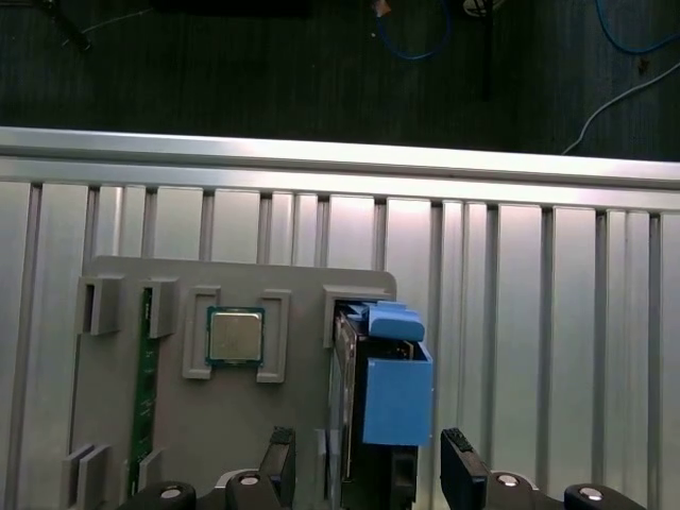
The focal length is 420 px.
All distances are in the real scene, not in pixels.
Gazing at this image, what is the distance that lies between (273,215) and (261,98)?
2.944ft

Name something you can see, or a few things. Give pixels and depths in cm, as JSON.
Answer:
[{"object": "small square chip", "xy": [235, 336], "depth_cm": 26.4}, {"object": "disk", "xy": [394, 392], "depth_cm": 12.9}, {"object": "green memory stick", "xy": [138, 392], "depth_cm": 25.2}]

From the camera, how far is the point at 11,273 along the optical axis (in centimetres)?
27.9

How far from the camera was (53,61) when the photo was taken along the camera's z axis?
107.7 cm

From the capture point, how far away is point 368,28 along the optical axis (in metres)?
1.113

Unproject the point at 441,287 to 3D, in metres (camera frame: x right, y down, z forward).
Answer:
(0.070, 0.019, 0.289)

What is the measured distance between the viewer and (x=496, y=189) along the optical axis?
0.970 feet

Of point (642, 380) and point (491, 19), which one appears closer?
point (642, 380)

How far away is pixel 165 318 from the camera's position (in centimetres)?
26.2

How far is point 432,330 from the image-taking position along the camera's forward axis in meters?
0.290

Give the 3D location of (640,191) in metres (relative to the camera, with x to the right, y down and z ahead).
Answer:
(0.216, -0.049, 0.299)

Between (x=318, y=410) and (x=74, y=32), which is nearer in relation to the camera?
(x=318, y=410)

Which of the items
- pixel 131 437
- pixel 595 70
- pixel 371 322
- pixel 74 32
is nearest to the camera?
pixel 371 322

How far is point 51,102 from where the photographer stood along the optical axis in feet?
3.518

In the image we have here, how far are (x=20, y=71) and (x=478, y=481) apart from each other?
1.407 meters

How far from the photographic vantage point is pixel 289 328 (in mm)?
277

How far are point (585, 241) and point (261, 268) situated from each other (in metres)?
0.228

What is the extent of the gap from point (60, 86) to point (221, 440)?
1175mm
